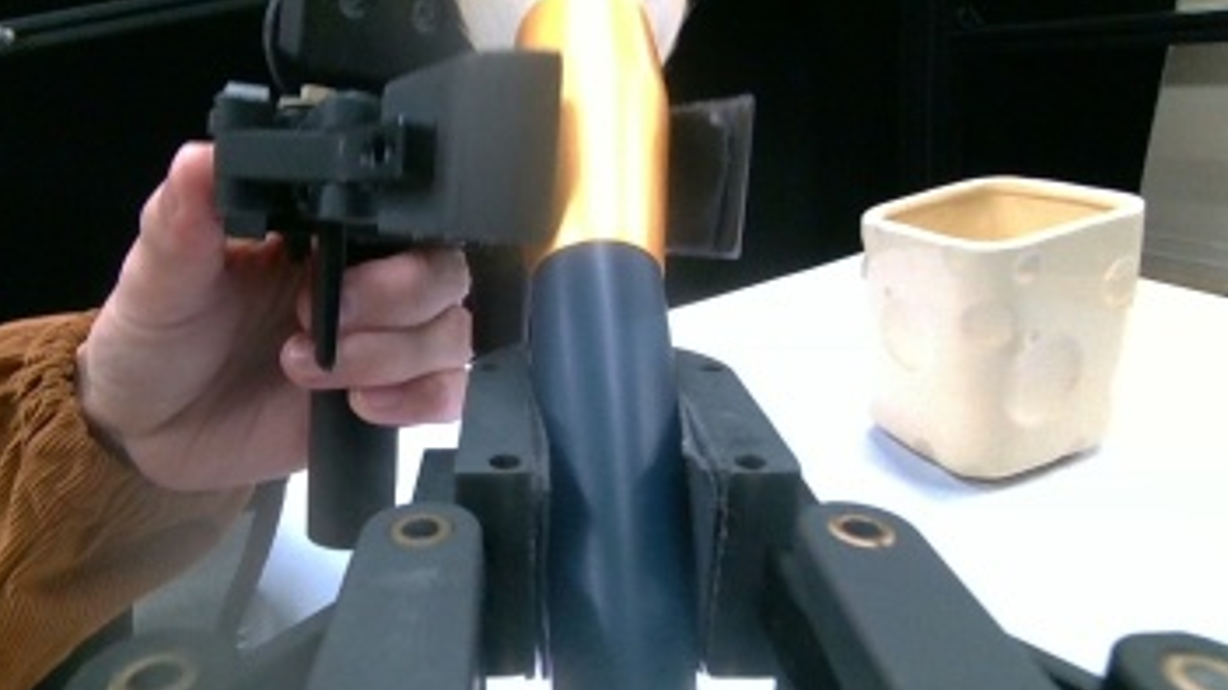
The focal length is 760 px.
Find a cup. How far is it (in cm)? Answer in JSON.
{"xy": [998, 253], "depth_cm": 27.6}
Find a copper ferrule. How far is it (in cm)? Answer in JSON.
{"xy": [627, 190], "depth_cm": 9.3}
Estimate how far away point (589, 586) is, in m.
0.077
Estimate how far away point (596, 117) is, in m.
0.097
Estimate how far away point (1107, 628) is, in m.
0.245
